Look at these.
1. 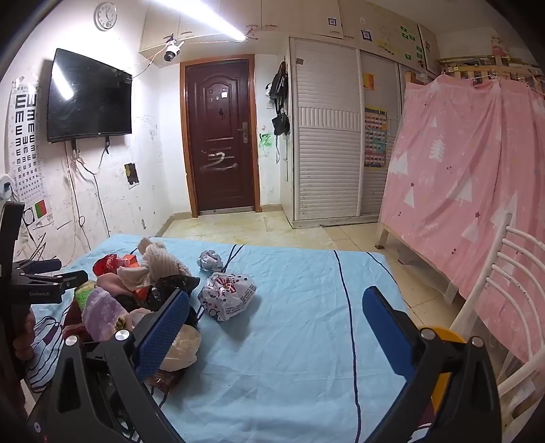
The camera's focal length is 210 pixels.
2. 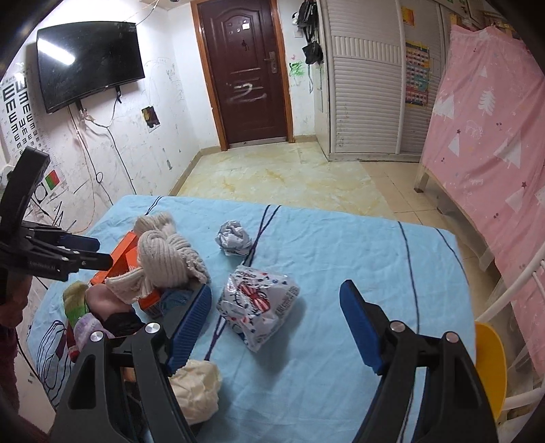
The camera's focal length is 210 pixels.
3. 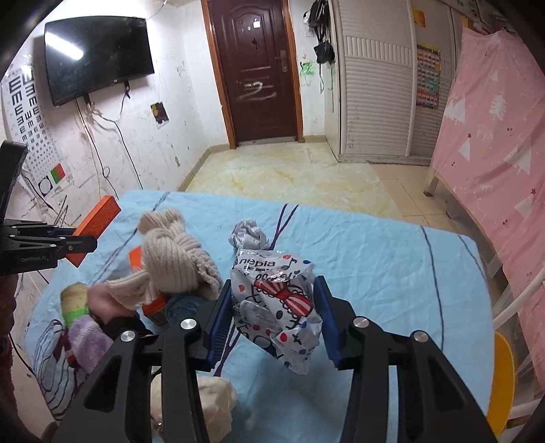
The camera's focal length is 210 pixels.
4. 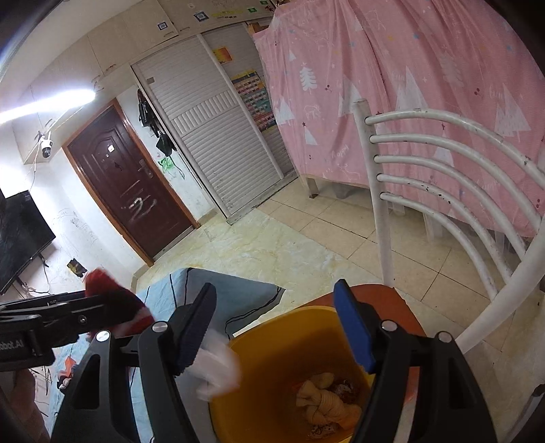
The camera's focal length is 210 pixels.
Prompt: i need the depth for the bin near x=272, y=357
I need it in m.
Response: 0.32

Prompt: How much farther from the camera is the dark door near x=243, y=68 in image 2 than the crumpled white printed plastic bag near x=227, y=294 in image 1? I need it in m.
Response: 1.55

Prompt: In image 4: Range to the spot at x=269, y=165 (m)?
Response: 2.15

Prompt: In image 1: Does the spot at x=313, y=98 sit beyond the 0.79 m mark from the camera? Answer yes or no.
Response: Yes.

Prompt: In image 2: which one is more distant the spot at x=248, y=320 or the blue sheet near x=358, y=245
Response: blue sheet near x=358, y=245

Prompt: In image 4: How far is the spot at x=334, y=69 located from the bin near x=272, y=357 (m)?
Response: 1.28

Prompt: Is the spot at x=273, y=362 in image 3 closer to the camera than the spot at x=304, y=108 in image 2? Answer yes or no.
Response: Yes.

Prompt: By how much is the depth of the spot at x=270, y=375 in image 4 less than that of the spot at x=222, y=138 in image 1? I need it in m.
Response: 1.96

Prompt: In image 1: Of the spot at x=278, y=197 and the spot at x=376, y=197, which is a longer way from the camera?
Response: spot at x=278, y=197

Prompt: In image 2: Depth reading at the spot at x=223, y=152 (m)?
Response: 2.36

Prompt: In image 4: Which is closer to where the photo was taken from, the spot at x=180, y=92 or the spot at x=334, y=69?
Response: spot at x=334, y=69

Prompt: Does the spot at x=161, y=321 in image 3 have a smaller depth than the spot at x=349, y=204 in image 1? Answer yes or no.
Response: Yes.

